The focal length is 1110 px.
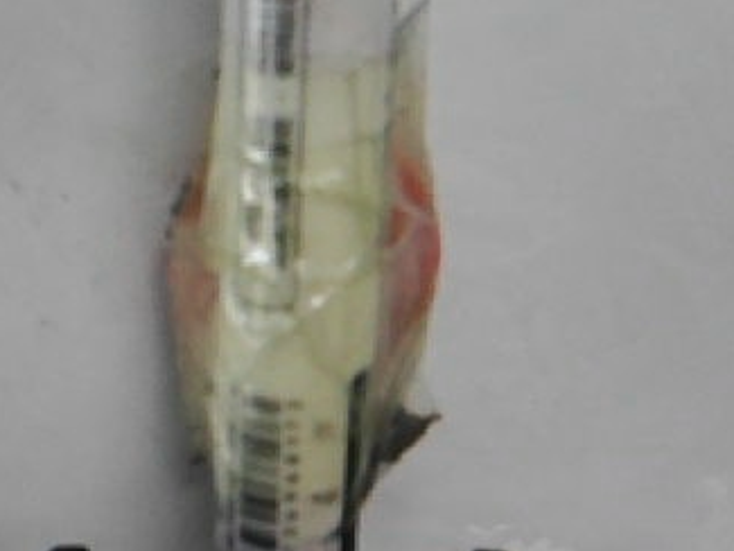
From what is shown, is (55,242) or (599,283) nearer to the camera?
(55,242)

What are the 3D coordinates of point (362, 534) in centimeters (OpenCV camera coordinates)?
(-0.1, 3.5, 15.0)

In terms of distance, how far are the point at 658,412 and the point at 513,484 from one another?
0.022 meters

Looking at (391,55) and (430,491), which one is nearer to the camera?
(391,55)

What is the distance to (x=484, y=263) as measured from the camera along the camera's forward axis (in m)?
0.141

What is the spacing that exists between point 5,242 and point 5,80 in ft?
0.059

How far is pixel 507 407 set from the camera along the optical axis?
14.8 centimetres

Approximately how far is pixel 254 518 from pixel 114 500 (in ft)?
0.085

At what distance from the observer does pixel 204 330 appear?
0.117 meters

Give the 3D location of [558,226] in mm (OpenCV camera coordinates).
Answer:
(24, -6, 144)

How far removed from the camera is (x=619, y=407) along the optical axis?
0.506 feet

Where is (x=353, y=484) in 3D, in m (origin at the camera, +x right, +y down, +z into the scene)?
(-0.001, 0.023, 0.121)

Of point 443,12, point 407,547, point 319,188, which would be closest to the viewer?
point 319,188

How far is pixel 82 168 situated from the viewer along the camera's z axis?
0.407 ft

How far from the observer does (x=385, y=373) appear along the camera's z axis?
0.126m

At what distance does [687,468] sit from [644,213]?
3.8 centimetres

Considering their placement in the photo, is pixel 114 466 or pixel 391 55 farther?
pixel 114 466

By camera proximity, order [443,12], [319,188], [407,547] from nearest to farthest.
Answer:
1. [319,188]
2. [443,12]
3. [407,547]

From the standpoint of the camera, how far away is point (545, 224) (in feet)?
0.469

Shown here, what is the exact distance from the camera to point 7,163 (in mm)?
121

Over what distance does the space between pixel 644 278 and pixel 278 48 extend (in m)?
0.067

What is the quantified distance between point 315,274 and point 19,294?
3.8 cm

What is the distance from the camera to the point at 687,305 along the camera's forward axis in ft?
0.501
